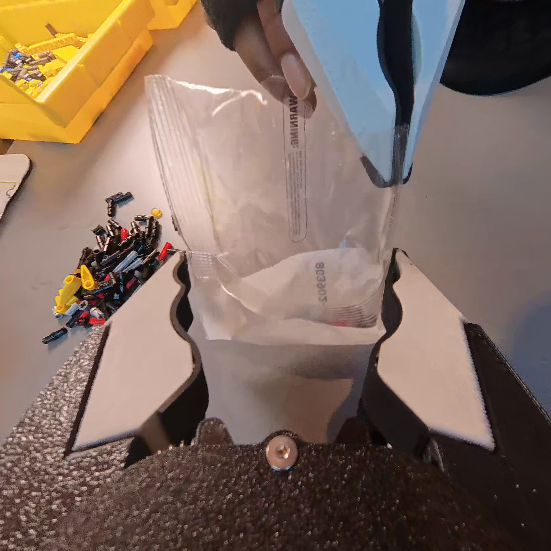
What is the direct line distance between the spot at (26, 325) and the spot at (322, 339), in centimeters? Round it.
Around 24 cm, point to point.
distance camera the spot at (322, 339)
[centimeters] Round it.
About 14 cm.
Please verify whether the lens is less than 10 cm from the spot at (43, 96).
no
